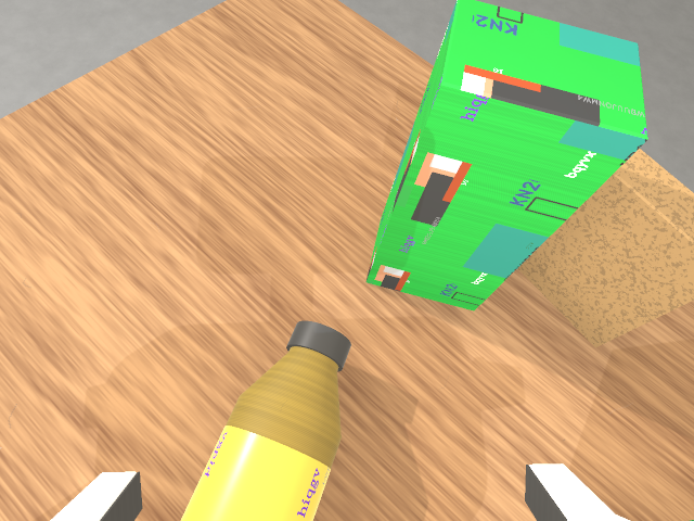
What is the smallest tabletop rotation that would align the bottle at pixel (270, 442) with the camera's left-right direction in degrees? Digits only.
70
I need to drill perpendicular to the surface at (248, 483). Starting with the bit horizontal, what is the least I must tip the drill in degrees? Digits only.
81
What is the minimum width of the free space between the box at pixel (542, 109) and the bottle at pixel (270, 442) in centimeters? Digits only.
4.9
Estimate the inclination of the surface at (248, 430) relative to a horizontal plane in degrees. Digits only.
31
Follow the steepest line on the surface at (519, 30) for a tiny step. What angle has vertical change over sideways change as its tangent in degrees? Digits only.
0
